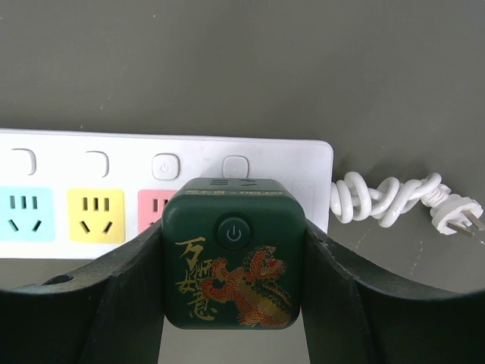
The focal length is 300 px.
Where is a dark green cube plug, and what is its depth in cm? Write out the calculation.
Position in the image: (233, 233)
Endpoints: (164, 253), (302, 253)
Size in pixels = 302 − 164 = 138 px
Real size ≈ 5.4 cm
Depth = focal length × real size / size in pixels = 300 × 5.4 / 138 = 11.7 cm
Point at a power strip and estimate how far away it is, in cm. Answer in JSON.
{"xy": [81, 192], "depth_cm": 17.2}
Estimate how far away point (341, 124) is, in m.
0.205
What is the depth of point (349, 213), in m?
0.194
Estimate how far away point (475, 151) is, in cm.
21.4
